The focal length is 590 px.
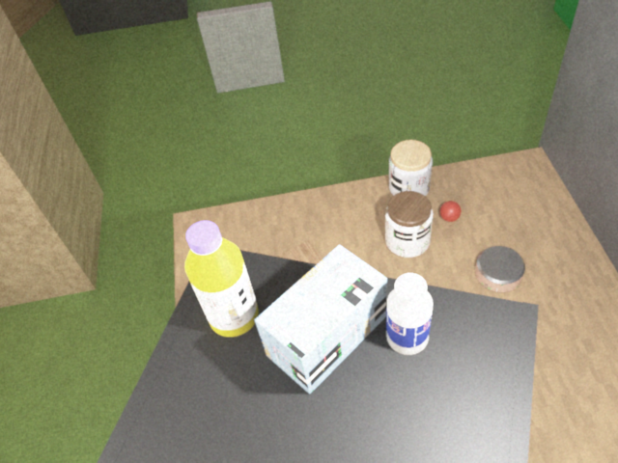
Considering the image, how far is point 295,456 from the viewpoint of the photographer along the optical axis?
0.561 metres

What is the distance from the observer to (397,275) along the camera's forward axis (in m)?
1.077

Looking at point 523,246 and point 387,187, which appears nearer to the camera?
point 523,246

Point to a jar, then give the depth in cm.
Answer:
(408,224), 102.3 cm

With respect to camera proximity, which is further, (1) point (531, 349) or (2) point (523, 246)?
(2) point (523, 246)

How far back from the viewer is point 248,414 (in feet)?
1.944

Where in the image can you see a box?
[323,317]

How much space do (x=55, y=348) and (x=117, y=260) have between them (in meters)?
0.359

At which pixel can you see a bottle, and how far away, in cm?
(220, 281), 57.1 cm

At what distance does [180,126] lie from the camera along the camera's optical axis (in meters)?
2.555

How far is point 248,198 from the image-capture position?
88.76 inches

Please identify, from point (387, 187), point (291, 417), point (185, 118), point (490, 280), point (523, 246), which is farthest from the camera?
point (185, 118)

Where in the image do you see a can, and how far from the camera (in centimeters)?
[499,268], 102.2 centimeters

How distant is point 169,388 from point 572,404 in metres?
0.627

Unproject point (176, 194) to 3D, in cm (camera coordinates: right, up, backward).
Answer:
(-51.0, 14.3, -230.4)

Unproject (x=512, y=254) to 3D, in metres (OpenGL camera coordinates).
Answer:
(0.366, -0.041, -1.038)

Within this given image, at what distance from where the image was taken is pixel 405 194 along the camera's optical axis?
1.063 metres

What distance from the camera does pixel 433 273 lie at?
3.516 feet

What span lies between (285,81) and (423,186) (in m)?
1.678

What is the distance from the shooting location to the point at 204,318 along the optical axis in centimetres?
66.8

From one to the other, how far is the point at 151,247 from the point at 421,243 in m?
1.328
